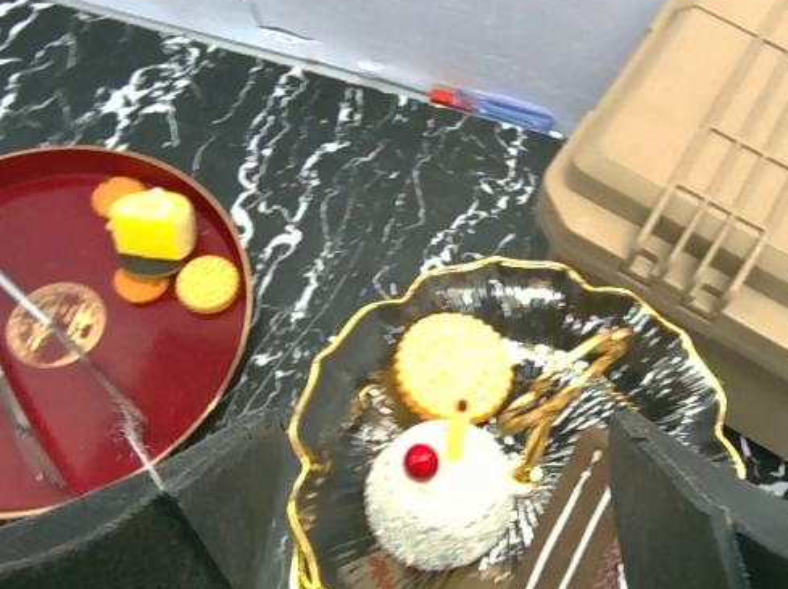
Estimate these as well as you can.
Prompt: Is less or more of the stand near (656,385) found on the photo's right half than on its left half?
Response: More.

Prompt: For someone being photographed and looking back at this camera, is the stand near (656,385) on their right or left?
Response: Left.

